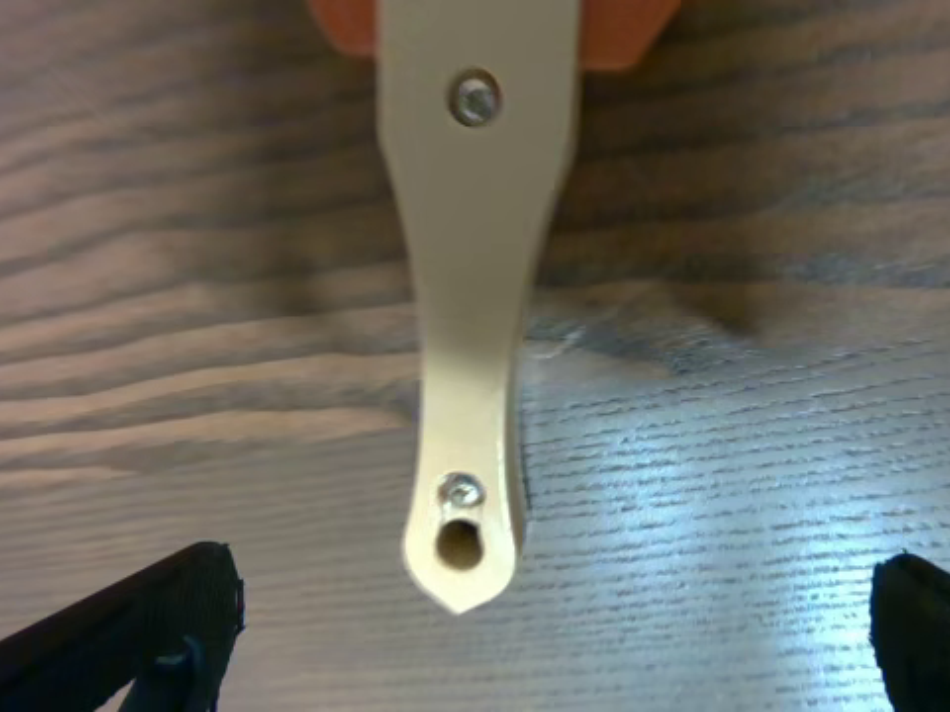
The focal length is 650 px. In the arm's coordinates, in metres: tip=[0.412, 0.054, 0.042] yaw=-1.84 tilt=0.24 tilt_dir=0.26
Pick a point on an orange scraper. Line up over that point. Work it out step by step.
Orange scraper: pixel (481, 58)
Where the gripper would land: (581, 452)
Error right in the image ≈ -0.016 m
Error up in the image ≈ 0.077 m
Image right, in the arm's axes = (cos(yaw), sin(yaw)) = (cos(-1.84), sin(-1.84)) = (-0.266, -0.964)
Image up, in the arm's axes = (-sin(yaw), cos(yaw)) = (0.964, -0.266)
Move = error right × image right + error up × image up = -0.016 × (-0.266, -0.964) + 0.077 × (0.964, -0.266) = (0.078, -0.005) m
Goal = tip + move = (0.412, 0.054) + (0.078, -0.005) = (0.490, 0.049) m
Distance to move = √(0.078² + (-0.005)²) = 0.078 m
Lined up before the move (within 0.02 m)? 0.078 ≥ 0.02, so no
